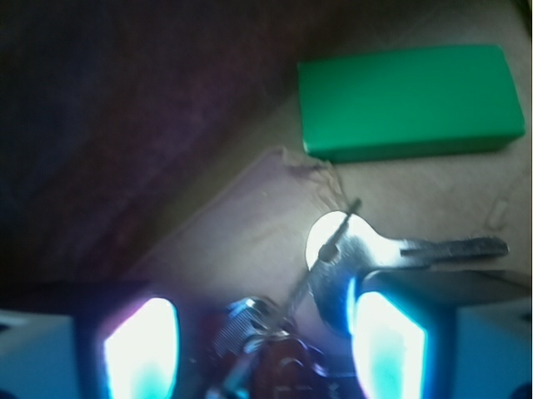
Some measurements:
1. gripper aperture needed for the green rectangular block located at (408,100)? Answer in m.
Roughly 0.031 meters.
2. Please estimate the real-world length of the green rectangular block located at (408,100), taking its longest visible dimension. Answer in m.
Roughly 0.060 meters.
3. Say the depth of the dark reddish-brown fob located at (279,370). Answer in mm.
Roughly 72 millimeters.
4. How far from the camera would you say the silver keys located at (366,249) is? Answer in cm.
Roughly 7.6 centimeters.
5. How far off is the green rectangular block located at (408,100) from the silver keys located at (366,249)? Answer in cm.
Roughly 4.3 centimeters.
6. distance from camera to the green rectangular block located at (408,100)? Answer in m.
Roughly 0.073 meters.
